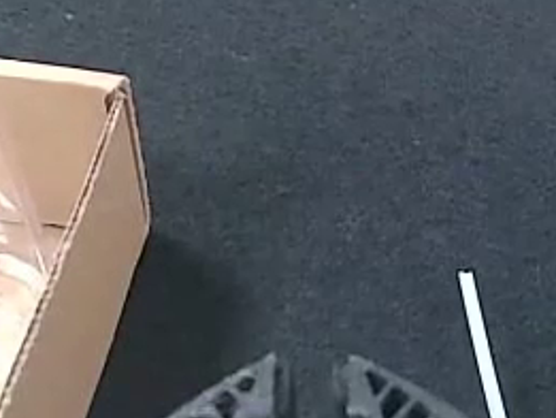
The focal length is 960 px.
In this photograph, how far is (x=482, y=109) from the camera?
12.44 inches

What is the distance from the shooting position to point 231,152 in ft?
1.004

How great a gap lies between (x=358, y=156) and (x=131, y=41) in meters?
0.093

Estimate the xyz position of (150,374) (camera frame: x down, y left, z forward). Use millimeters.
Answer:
(43, 33, 256)

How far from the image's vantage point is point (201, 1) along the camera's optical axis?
35.4 cm

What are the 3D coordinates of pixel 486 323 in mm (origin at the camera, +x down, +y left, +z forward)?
(31, -57, 262)

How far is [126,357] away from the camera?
260mm

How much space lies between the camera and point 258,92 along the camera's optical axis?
323 mm

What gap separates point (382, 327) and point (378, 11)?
13.6cm

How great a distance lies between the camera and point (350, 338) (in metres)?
0.261

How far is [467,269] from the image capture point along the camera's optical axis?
10.78 inches

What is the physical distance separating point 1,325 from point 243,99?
0.391 feet

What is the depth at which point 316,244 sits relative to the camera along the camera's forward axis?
11.12 inches

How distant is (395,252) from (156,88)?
0.101 metres

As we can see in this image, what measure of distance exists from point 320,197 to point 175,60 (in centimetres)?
7.7

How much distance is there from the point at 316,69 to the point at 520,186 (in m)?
0.083

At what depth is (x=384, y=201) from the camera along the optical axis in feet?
0.958

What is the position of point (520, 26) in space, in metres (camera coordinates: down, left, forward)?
(-0.066, -0.087, 0.343)
